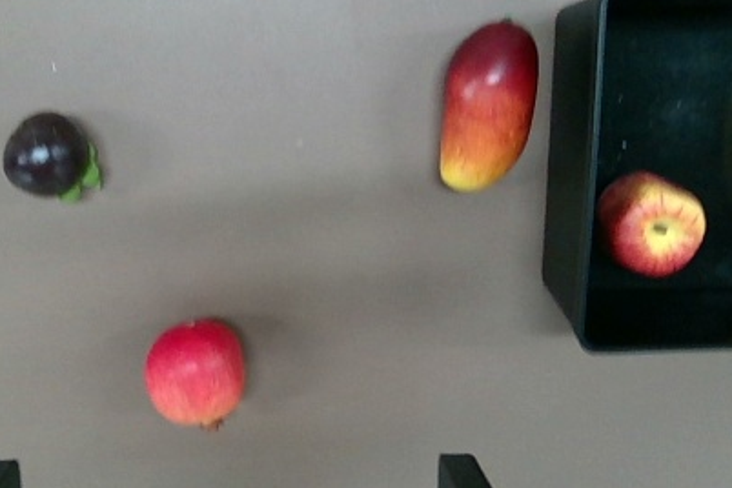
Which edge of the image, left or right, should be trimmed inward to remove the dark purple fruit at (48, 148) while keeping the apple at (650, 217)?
Left.

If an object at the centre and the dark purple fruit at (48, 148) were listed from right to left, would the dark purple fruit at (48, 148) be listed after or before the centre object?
After.

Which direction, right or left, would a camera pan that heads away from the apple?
Left.

